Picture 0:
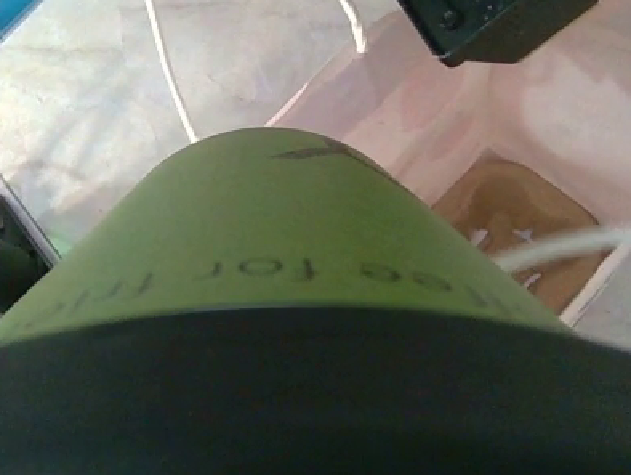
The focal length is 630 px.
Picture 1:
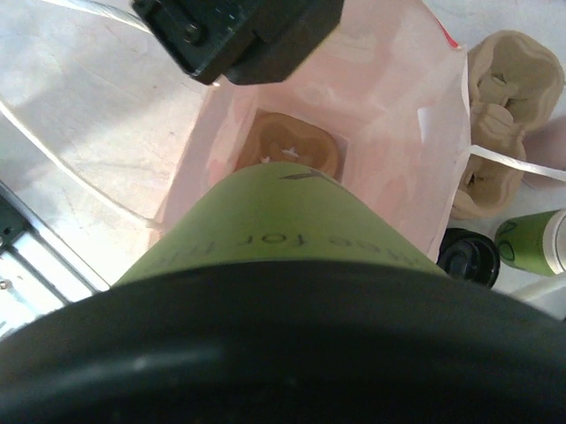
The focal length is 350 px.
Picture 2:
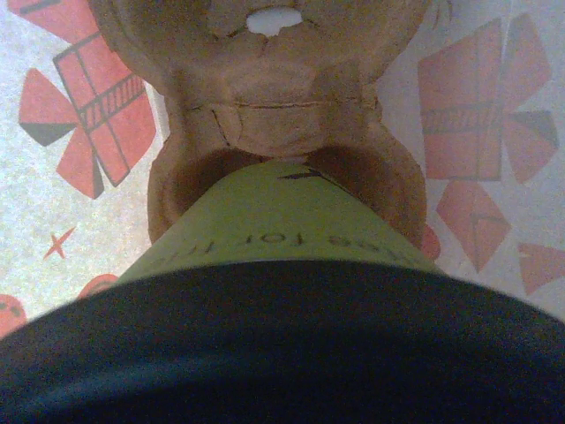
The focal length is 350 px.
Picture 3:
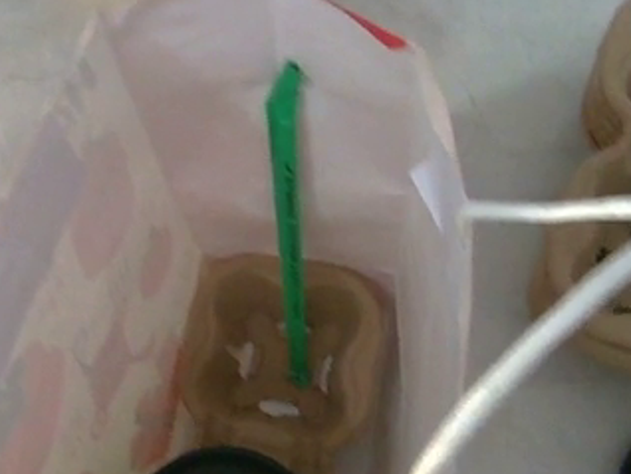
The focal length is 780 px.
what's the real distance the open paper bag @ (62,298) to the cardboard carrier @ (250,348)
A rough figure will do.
195mm.
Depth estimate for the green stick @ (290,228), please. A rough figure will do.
351mm.
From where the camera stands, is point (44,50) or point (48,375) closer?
Point (48,375).
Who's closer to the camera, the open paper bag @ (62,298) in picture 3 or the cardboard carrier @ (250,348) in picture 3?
The open paper bag.
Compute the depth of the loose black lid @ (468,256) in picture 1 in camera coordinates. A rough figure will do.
421mm.
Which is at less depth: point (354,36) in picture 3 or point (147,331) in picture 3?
Point (354,36) in picture 3.
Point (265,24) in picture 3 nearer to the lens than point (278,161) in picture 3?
Yes.
